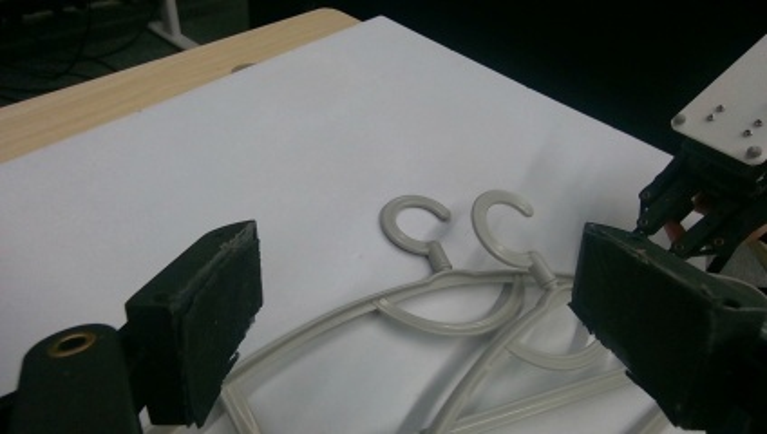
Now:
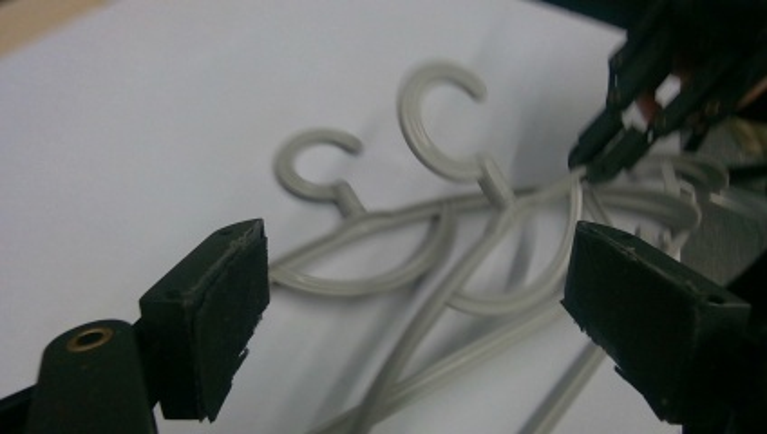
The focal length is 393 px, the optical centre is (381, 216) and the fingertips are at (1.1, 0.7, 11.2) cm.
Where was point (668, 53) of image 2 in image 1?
[687, 195]
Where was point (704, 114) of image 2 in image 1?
[714, 246]
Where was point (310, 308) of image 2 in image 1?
[403, 339]
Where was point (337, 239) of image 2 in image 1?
[427, 286]
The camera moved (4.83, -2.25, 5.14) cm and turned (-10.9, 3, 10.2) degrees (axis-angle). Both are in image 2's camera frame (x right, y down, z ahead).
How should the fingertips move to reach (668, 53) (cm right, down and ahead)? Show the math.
Match in image 1: (687, 195)
Lens distortion: too large to triangulate
Depth by eye ≈ 20.7 cm
Right of the camera ≈ 15.3 cm
Down from the camera ≈ -8.7 cm
Offset = (right, down, depth) − fingertips = (15.3, -8.7, 20.7) − (1.1, 0.7, 11.2) = (14.2, -9.4, 9.5) cm
Would closing now pinch that exact spot? no
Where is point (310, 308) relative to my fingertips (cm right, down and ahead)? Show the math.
Match in image 1: (403, 339)
Lens distortion: small
With the camera's turn undone = (403, 339) rotated by (10.9, -3, -10.2) degrees = (396, 257)
Parallax in x = 396 − 310 = 86 px
Pixels from centre = 396 − 381 = 15 px
Depth = (focal length × move right − pixels from centre × move ahead) ÷ parallax = (393 × 4.83 − 15 × 5.14) ÷ 86 = (1898.19 − 77.1) ÷ 86 = 1821.09 ÷ 86 = 21.2 cm
Right of the camera = (x − centre x) × depth ÷ focal length = (310 − 381) × 21.2 ÷ 393 = -3.8 cm
Down from the camera = (y − centre y) × depth ÷ focal length = (308 − 216) × 21.2 ÷ 393 = 5.0 cm
Offset = (right, down, depth) − fingertips = (-3.8, 5.0, 21.2) − (1.1, 0.7, 11.2) = (-4.9, 4.3, 10.0) cm
Would closing now pinch that exact spot? no
